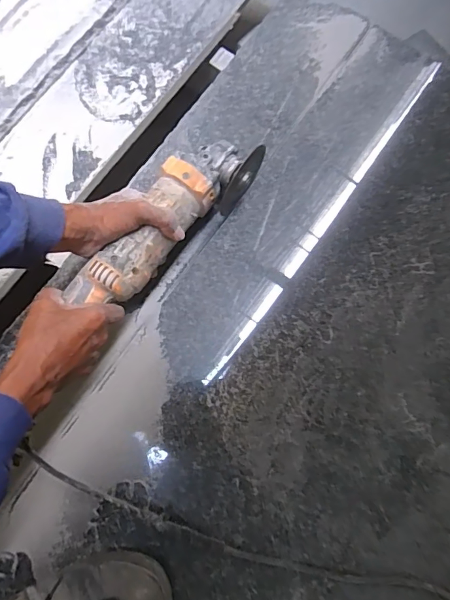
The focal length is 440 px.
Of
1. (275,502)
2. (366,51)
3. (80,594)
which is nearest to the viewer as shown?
(80,594)

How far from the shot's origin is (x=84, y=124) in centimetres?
62.1

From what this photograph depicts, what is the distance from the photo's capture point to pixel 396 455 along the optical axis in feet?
1.75

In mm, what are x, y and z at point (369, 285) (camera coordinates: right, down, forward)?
(191, -19, 577)

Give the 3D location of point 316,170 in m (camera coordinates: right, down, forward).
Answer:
(0.128, -0.181, 0.609)

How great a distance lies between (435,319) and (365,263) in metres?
0.12

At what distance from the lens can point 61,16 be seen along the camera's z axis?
64.8 cm

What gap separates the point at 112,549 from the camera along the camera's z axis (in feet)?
1.68

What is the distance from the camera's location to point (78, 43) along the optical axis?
0.64 metres

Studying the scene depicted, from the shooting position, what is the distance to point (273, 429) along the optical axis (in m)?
0.54

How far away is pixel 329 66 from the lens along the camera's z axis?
0.64 m

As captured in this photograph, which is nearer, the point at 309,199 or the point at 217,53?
the point at 309,199

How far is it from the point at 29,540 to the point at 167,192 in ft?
1.45

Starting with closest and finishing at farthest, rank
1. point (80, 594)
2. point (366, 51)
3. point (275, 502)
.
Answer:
1. point (80, 594)
2. point (275, 502)
3. point (366, 51)

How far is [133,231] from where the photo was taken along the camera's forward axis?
49.1cm

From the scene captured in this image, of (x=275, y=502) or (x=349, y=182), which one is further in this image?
(x=349, y=182)

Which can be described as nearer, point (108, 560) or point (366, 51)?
point (108, 560)

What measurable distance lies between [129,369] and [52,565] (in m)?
0.24

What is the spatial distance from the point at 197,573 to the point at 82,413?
23.1 centimetres

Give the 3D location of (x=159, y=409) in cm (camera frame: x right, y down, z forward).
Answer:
(-8.1, 13.7, 54.5)

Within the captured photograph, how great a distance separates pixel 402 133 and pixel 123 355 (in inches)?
19.51

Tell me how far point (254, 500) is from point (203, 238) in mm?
336

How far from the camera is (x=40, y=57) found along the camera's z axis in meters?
0.63
